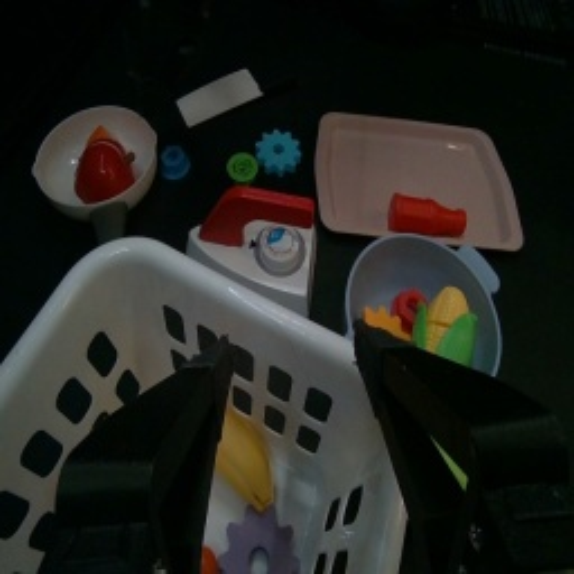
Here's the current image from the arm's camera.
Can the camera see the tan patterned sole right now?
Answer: Nope.
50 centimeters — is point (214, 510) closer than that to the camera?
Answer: Yep.
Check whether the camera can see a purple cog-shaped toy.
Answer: Yep.
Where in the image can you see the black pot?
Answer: I can't see the black pot here.
